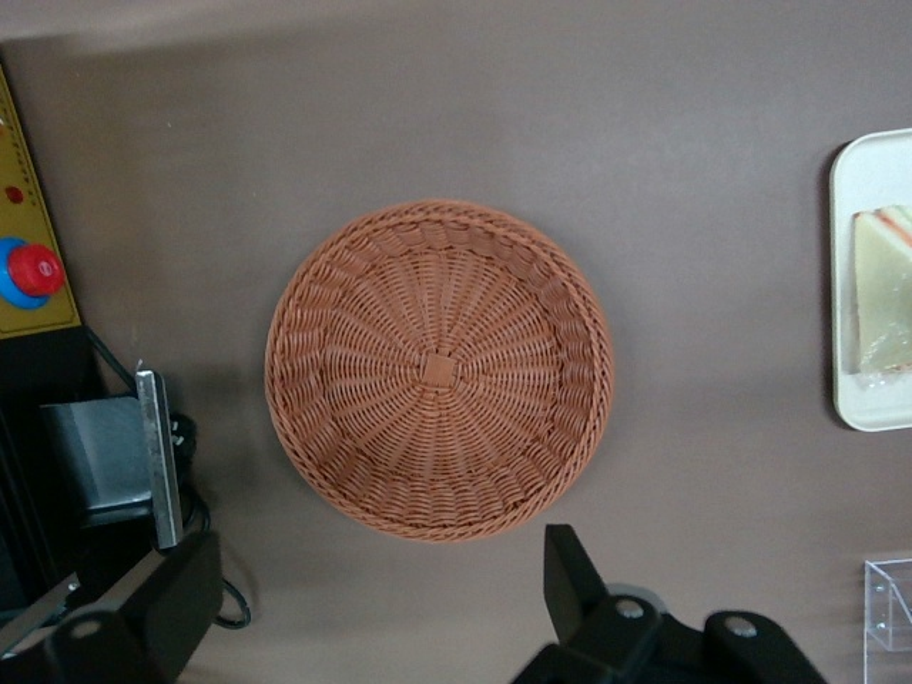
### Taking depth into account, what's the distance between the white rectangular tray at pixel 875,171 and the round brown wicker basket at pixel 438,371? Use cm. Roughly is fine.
42 centimeters.

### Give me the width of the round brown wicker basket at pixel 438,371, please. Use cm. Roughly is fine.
29 centimeters.

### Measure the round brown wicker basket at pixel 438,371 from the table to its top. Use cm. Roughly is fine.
6 centimeters.

